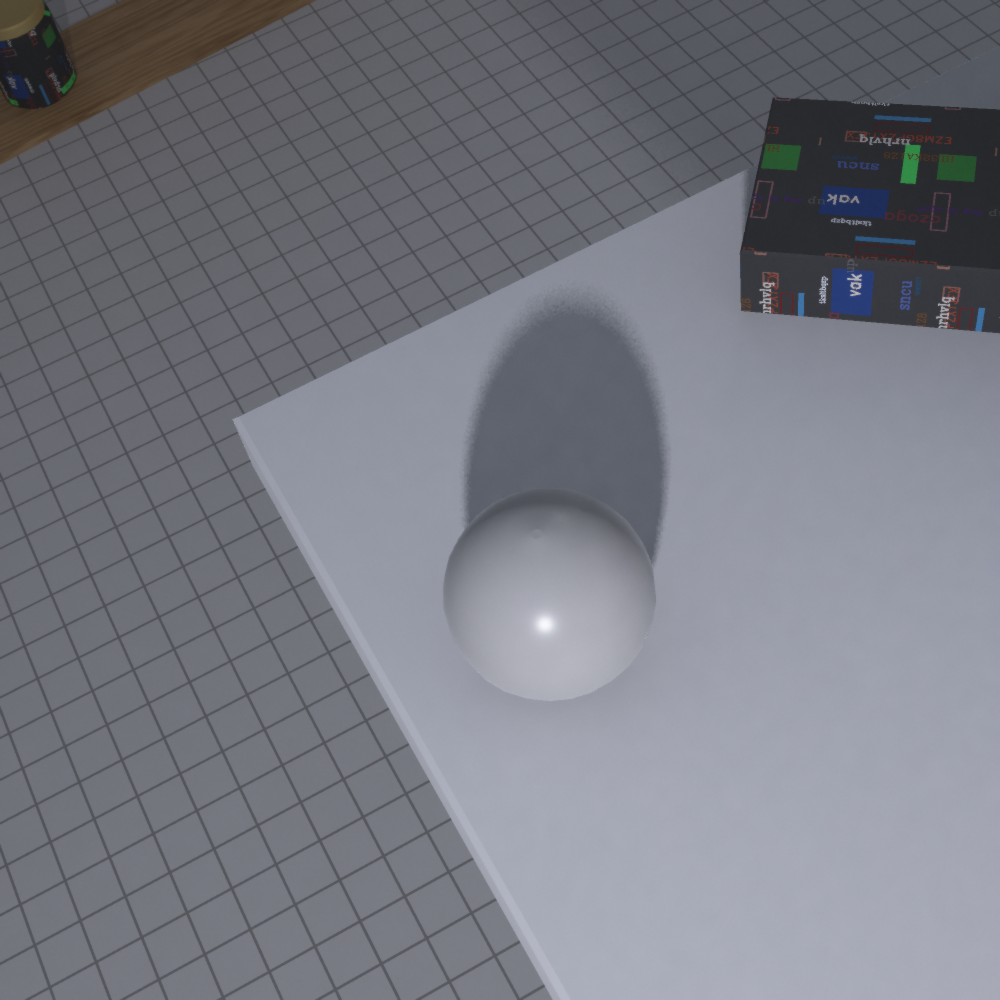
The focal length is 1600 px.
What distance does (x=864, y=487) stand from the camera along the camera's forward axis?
46.8 cm

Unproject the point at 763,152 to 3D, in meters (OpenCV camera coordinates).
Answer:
(0.085, -0.112, 0.514)

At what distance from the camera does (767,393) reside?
49.3 cm

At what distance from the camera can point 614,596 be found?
0.40m

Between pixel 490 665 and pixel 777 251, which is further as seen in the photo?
pixel 777 251

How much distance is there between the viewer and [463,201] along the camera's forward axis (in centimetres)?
166.3

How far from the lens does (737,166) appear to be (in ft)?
5.38

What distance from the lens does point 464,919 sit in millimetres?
1210

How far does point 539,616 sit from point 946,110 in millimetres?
234

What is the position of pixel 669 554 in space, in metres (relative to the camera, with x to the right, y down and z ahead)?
(0.049, 0.016, 0.464)

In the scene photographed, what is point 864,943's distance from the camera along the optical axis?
1.281 feet

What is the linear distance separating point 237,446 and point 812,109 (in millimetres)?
1052

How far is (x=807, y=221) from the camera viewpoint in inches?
19.46

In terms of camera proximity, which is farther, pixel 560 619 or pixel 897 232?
pixel 897 232

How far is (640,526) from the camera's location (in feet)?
1.54

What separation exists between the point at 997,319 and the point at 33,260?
54.63 inches

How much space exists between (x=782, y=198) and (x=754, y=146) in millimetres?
1195

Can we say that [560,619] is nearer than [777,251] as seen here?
Yes

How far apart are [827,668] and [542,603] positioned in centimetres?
8.9

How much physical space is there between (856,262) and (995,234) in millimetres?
42

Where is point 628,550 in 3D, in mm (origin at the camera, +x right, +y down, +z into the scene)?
(33, 13, 412)
